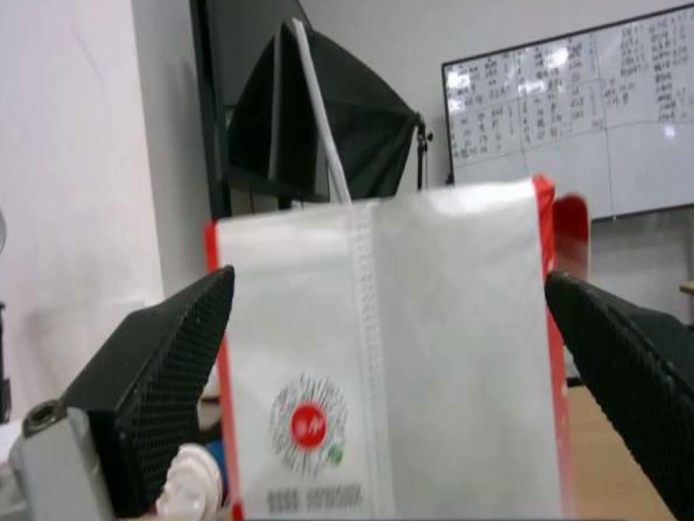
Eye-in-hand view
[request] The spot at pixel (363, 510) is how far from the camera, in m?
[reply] 0.20 m
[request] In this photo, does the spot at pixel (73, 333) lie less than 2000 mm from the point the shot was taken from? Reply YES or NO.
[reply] YES
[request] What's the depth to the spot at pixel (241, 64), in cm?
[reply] 95 cm
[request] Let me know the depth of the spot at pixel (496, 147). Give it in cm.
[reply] 237 cm
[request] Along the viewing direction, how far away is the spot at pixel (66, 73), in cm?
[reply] 86 cm
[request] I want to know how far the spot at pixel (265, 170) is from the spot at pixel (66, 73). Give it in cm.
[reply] 48 cm
